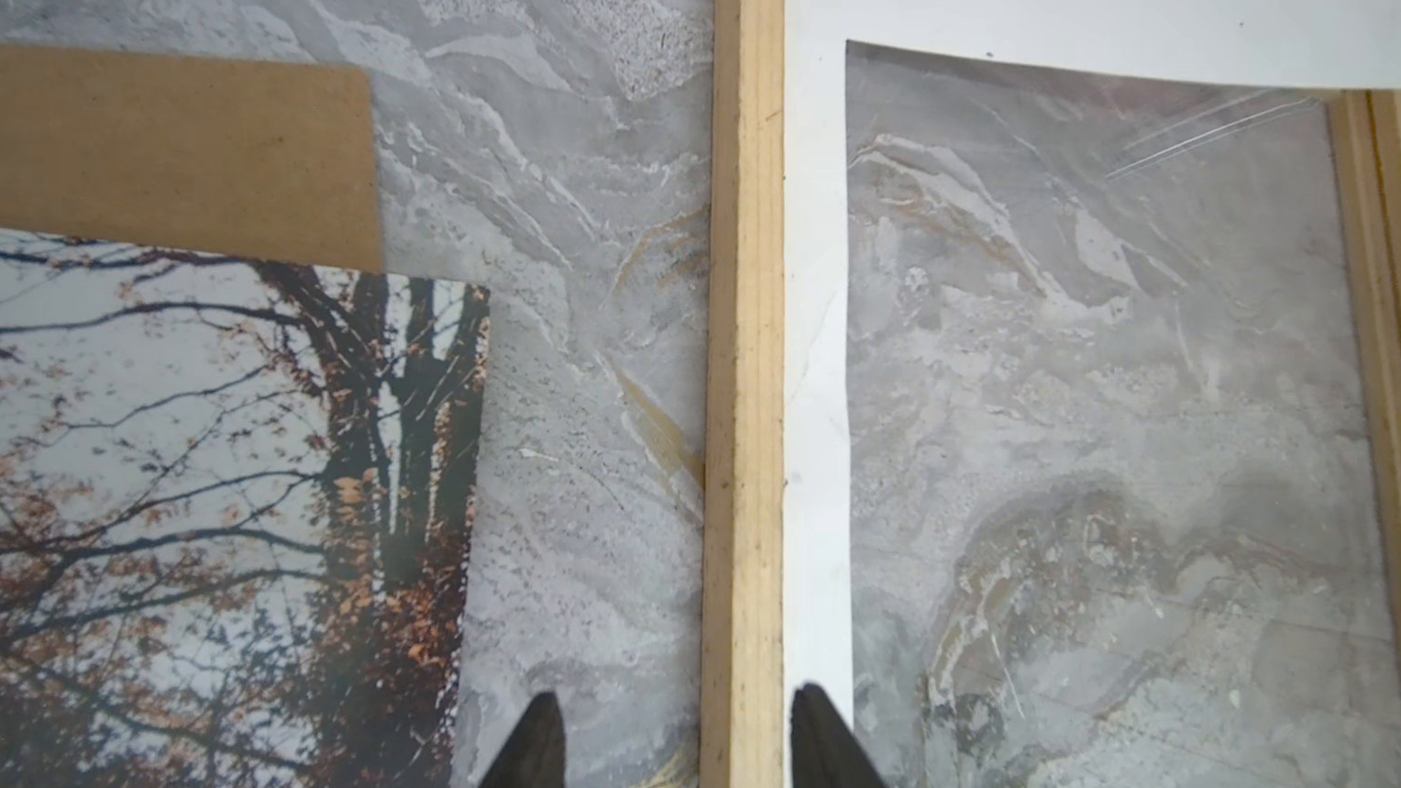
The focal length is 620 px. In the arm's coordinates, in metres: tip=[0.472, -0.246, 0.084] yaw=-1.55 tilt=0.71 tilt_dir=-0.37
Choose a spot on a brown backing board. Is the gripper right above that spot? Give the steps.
Brown backing board: pixel (99, 137)
Going straight down, the gripper lands at: (589, 633)
Error right in the image ≈ -0.113 m
Error up in the image ≈ 0.106 m
Image right, in the arm's axes = (cos(yaw), sin(yaw)) = (cos(-1.55), sin(-1.55)) = (0.021, -1.000)
Image up, in the arm's axes = (-sin(yaw), cos(yaw)) = (1.000, 0.021)
Move = error right × image right + error up × image up = -0.113 × (0.021, -1.000) + 0.106 × (1.000, 0.021) = (0.104, 0.115) m
Target = tip + move = (0.472, -0.246) + (0.104, 0.115) = (0.576, -0.131) m
Distance to move = √(0.104² + 0.115²) = 0.155 m
Lined up (within 0.02 m)? 0.155 ≥ 0.02, so no
